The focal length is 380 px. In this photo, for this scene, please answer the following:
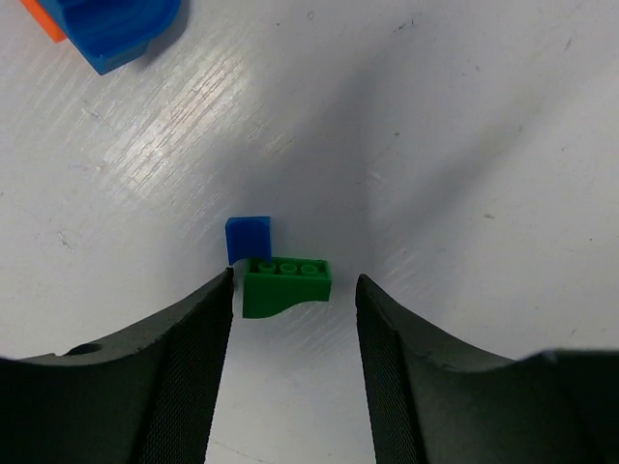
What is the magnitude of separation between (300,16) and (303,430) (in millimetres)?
179

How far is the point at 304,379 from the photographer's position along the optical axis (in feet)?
0.570

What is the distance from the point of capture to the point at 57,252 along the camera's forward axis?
14.3 centimetres

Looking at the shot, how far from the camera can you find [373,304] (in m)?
0.109

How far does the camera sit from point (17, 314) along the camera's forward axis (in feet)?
0.499

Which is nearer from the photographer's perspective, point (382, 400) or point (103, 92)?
point (382, 400)

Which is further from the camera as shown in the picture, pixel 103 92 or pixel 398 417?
pixel 103 92

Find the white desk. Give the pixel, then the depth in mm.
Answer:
(464,116), 134 mm

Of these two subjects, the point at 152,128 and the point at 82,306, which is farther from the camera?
the point at 82,306

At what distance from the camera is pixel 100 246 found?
0.143m

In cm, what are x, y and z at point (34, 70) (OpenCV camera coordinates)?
(-8.8, -5.3, 12.0)

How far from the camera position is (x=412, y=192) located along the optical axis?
0.143 meters

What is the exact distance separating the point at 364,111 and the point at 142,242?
95mm

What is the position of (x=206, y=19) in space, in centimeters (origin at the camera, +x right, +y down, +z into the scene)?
(-3.2, -6.7, 11.8)

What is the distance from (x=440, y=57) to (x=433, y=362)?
10.5 centimetres

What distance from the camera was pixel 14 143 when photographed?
0.128 m

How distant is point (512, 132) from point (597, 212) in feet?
0.173

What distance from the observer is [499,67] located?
0.128 meters
